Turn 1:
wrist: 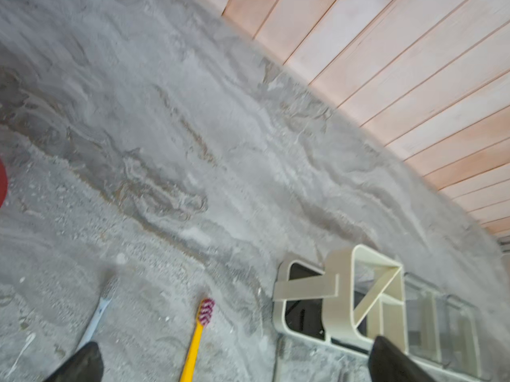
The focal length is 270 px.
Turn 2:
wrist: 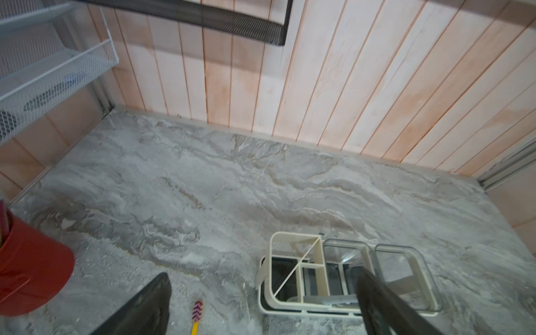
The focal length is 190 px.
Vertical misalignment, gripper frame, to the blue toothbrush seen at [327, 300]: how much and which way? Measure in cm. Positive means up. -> -13.6
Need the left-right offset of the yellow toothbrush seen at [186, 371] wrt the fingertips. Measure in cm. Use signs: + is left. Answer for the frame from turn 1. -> +4.5
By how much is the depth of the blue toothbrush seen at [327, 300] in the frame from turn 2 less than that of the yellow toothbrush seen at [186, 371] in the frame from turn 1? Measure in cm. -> 3.5
